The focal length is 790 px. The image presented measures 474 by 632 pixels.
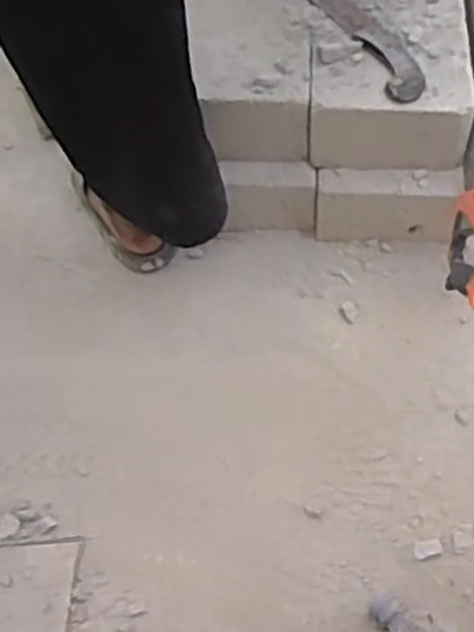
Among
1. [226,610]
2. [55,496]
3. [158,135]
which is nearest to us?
[158,135]

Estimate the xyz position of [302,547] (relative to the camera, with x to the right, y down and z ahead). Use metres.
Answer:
(0.074, 0.264, 0.882)

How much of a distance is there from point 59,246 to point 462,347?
1.925 ft

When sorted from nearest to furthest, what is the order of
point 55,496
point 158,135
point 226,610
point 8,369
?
point 158,135, point 226,610, point 55,496, point 8,369

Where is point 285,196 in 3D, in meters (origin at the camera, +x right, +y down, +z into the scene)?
(0.068, -0.160, 1.106)

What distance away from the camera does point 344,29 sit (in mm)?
1085

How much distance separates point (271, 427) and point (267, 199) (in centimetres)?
33.5

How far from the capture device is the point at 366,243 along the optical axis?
1.138 m

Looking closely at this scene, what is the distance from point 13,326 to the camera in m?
1.097

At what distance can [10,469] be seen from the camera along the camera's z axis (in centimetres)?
96.7

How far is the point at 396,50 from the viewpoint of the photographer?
1.051 m

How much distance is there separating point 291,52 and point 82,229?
385mm

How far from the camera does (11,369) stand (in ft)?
3.435

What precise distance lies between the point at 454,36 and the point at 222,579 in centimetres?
76.3

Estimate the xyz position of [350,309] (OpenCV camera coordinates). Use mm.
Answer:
(153, -8, 1070)

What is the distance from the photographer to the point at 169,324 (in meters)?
1.060

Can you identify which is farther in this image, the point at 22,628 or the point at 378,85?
the point at 378,85

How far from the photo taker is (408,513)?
899mm

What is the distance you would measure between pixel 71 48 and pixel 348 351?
0.508 m

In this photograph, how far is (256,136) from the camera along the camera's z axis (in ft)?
3.467

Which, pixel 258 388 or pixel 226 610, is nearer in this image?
pixel 226 610

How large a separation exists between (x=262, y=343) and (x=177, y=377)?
0.119 meters

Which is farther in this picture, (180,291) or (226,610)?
(180,291)
